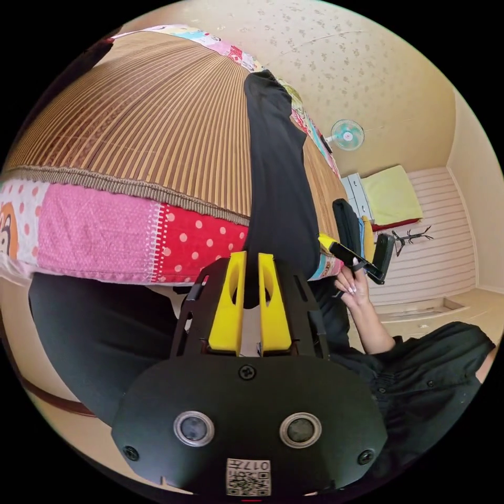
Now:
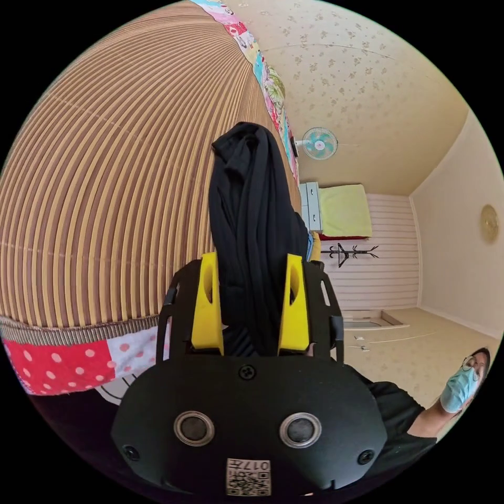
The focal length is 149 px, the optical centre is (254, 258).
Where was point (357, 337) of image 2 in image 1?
[421, 326]
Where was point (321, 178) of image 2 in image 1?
[360, 168]
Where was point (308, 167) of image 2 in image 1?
[345, 160]
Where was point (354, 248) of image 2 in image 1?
[408, 233]
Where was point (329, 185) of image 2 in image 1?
[370, 173]
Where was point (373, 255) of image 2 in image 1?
[428, 237]
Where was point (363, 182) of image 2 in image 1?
[401, 163]
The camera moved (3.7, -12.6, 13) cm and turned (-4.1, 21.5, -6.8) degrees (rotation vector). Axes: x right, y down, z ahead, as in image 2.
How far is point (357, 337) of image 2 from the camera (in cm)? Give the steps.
In image 1: (421, 326)
Lens distortion: too large to triangulate
Depth by eye ≈ 145.6 cm
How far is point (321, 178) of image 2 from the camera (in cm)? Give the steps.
In image 1: (360, 168)
Lens distortion: too large to triangulate
Depth by eye ≈ 231.5 cm
